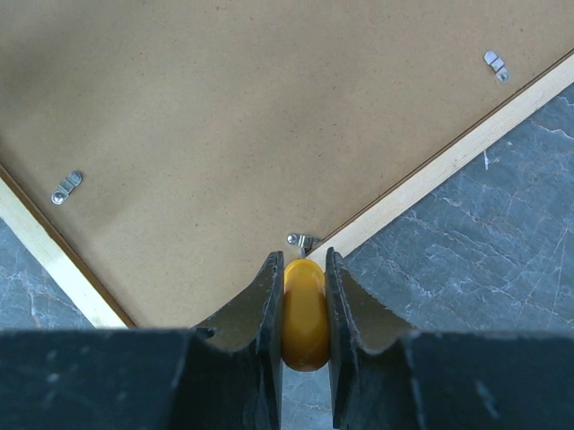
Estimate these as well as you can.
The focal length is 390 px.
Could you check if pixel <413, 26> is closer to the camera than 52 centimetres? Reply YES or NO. YES
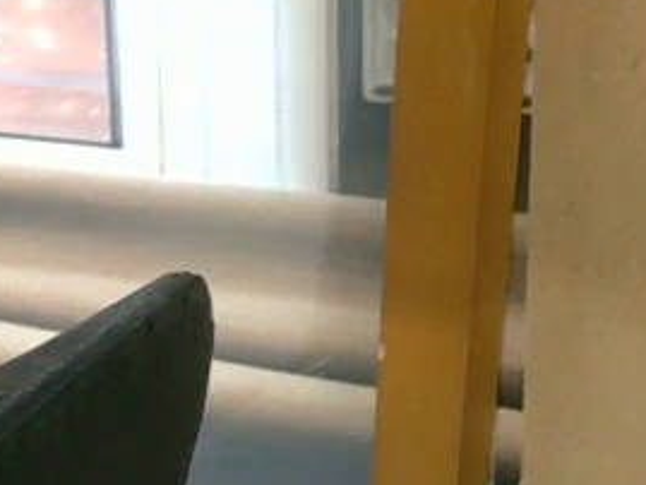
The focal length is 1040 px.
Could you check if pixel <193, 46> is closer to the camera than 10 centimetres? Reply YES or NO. NO
